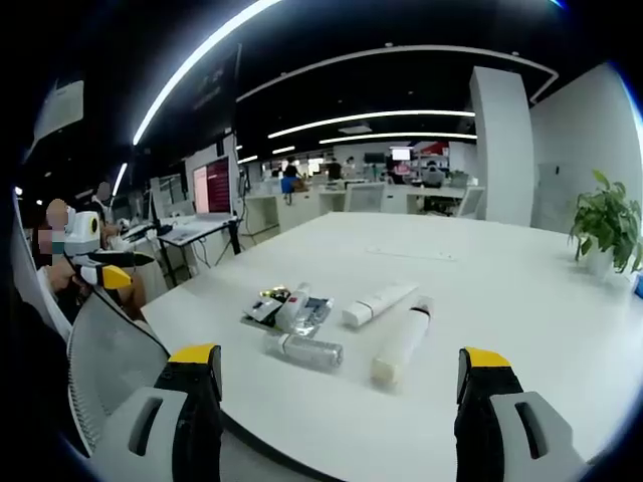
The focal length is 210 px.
(1) Which lies at a shorter distance from the camera: pixel (181, 171) or pixel (189, 239)?
Solution: pixel (189, 239)
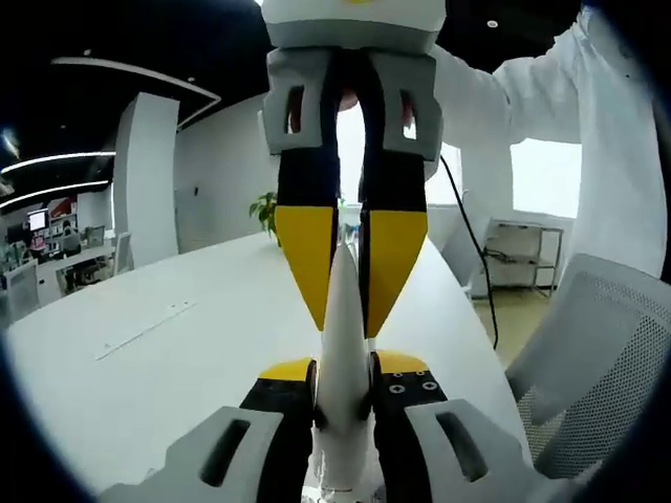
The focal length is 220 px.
(2) Which lies at a shorter distance from the camera: pixel (217, 361) or pixel (165, 150)?
Solution: pixel (217, 361)
